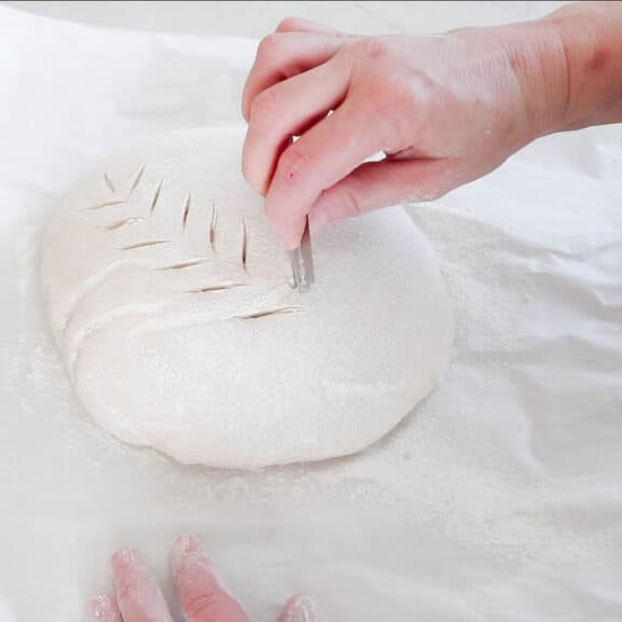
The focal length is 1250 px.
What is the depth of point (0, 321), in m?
0.711
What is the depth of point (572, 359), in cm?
70.6
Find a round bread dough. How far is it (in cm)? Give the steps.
Pixel: (237, 314)
Endpoints: (44, 248), (436, 381)
Size in pixels = √((436 - 44)² + (381 - 248)²) = 414 px
True size ≈ 21.4 cm
Distance from the camera = focal length · true size / size in pixels = 1250 · 21.4 / 414 = 64.6 cm
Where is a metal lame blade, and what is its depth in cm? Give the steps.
Pixel: (303, 262)
Endpoints: (301, 291), (307, 218)
Size in pixels = √((307 - 301)² + (291 - 218)²) = 73 px
True size ≈ 3.7 cm
Distance from the camera = focal length · true size / size in pixels = 1250 · 3.7 / 73 = 63.4 cm
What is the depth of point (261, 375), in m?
0.633
